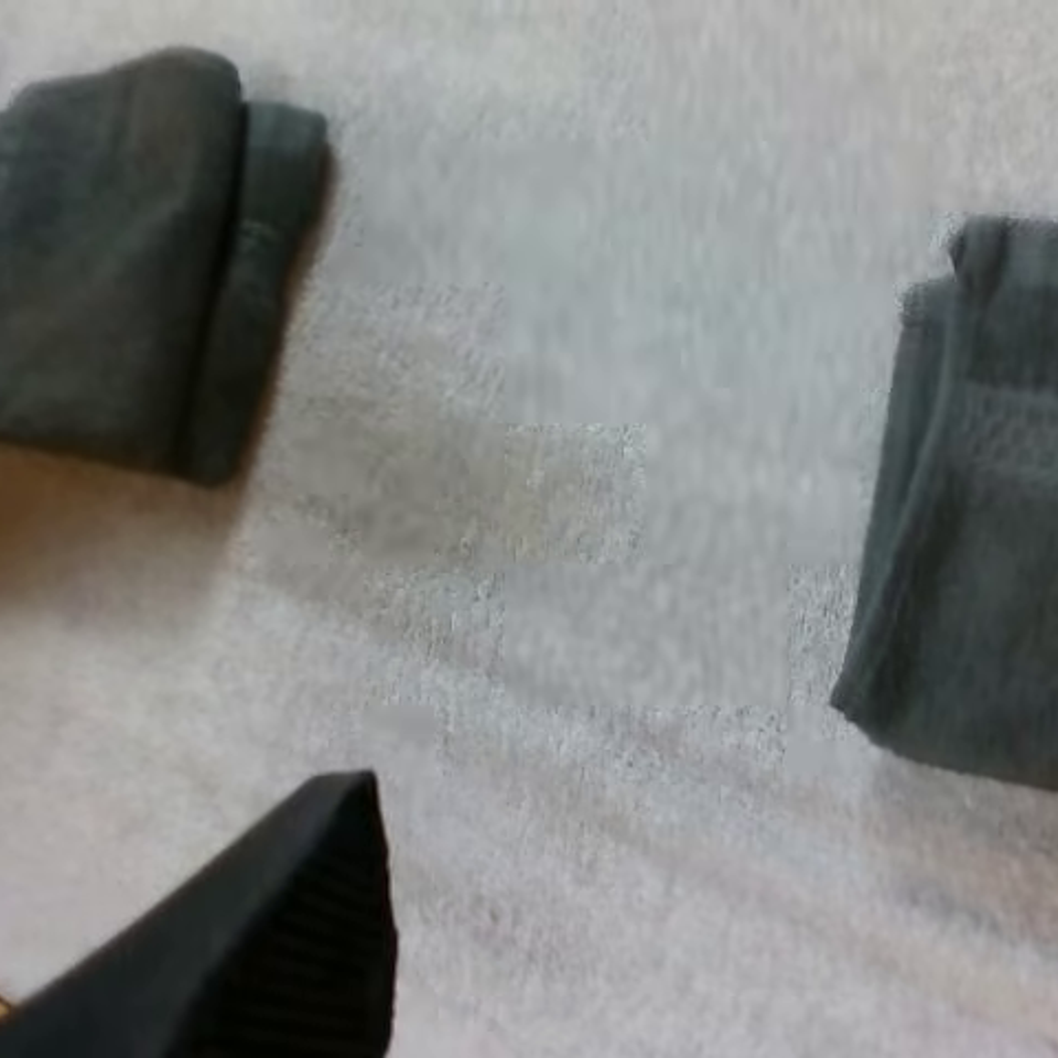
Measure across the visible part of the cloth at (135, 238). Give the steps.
Real size ≈ 15.6 cm
Endpoints: (75, 453), (188, 50)
Apparent size = √((188 − 75)² + (453 − 50)²) = 419 px
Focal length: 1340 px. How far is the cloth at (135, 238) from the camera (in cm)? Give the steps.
Depth = focal length × real size ÷ apparent size = 1340 × 15.6 ÷ 419 = 49.9 cm
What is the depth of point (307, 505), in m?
0.510
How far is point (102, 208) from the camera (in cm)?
51.3
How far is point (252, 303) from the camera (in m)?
0.508
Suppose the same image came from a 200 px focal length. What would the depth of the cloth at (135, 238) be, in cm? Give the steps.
Depth = focal length × real size ÷ apparent size = 200 × 15.6 ÷ 419 = 7.4 cm
